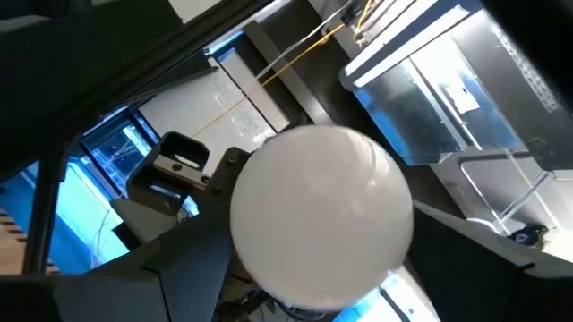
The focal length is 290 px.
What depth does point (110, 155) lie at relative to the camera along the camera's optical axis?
271.0cm

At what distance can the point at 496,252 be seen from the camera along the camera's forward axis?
2.50 inches

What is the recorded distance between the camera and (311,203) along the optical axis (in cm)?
8.4

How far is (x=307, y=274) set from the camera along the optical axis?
0.083 metres

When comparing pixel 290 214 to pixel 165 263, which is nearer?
pixel 165 263

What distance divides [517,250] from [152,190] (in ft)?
0.623

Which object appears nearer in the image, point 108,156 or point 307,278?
point 307,278

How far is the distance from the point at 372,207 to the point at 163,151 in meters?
0.169

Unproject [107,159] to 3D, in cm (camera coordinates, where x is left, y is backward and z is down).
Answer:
(173.7, -270.6, -2.1)

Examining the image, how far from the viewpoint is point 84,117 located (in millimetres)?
404

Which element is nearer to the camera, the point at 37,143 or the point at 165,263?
the point at 165,263

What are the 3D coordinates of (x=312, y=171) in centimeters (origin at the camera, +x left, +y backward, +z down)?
(-0.6, -8.5, 0.3)

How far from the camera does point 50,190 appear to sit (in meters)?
0.402

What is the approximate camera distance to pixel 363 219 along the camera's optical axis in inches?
3.26

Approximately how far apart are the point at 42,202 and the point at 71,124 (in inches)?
4.52

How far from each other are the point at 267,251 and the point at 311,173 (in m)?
0.026

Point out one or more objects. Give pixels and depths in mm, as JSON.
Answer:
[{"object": "white globe", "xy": [323, 219], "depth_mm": 83}]

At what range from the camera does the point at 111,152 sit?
8.898 ft
